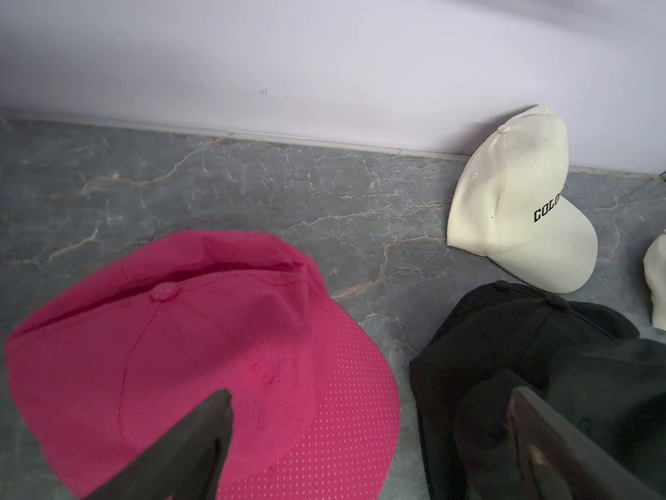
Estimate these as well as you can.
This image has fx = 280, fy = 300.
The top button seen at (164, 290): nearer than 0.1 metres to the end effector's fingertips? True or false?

false

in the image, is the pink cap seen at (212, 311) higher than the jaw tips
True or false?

true

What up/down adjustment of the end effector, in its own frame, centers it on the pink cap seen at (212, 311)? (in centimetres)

down 3.9 centimetres

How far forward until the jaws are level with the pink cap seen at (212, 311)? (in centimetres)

9.4 centimetres

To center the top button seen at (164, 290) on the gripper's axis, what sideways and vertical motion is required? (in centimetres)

left 13.7 centimetres, then down 2.5 centimetres

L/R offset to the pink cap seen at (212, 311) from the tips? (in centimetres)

left 10.6 centimetres

